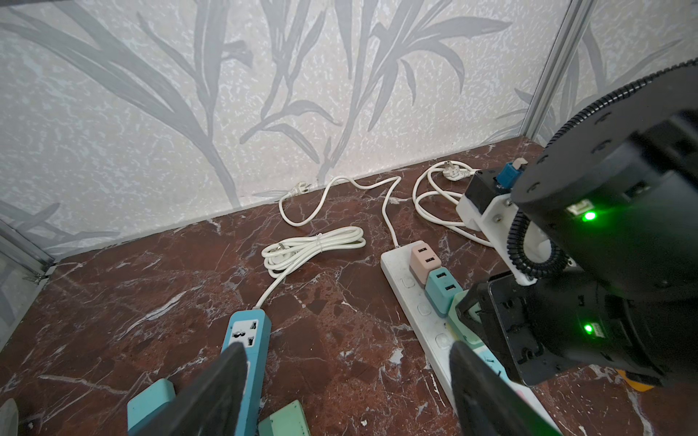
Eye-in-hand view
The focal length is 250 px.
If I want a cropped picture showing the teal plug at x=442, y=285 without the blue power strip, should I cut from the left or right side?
left
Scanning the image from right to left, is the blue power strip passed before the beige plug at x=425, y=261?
no
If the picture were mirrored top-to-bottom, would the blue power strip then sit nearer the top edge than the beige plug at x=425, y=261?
yes
